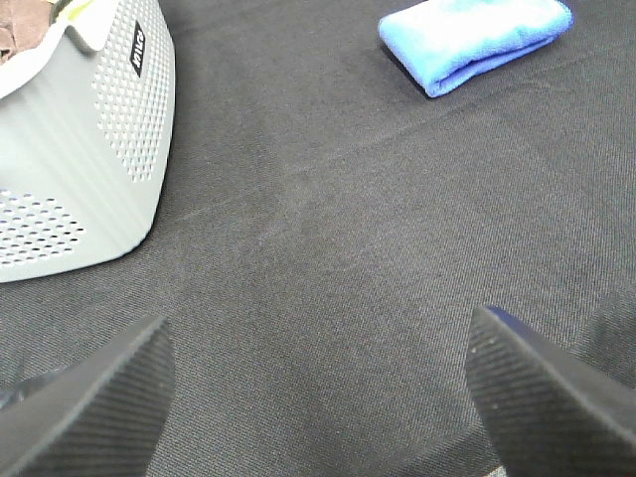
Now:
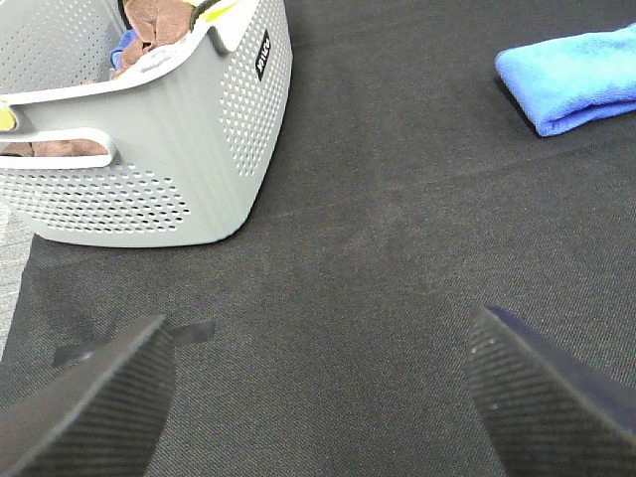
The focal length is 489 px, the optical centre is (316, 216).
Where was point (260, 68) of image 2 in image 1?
[137, 63]
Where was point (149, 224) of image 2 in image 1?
[41, 250]
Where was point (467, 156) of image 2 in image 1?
[366, 127]
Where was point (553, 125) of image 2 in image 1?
[440, 85]
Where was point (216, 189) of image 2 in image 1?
[109, 201]
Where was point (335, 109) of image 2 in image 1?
[228, 96]
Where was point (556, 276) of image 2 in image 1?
[463, 230]
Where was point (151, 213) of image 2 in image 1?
[40, 238]
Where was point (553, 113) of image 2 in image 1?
[438, 74]
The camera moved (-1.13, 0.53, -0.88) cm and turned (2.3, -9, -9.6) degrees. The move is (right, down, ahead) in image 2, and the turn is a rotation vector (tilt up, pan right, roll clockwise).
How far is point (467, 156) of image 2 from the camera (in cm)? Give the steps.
Same point in image 1: (366, 127)
Lens distortion: small
Corrected for the turn = (366, 127) rotated by (-2.3, 9, 9.6) degrees = (458, 161)
Shift in x = 458 - 467 = -9 px, too small to triangulate
Depth ~ 48.8 cm
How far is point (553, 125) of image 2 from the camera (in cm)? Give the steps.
Same point in image 1: (440, 85)
Lens distortion: small
Corrected for the turn = (440, 85) rotated by (-2.3, 9, 9.6) degrees = (544, 129)
Shift in x = 544 - 553 = -9 px, too small to triangulate
Depth ~ 47.8 cm
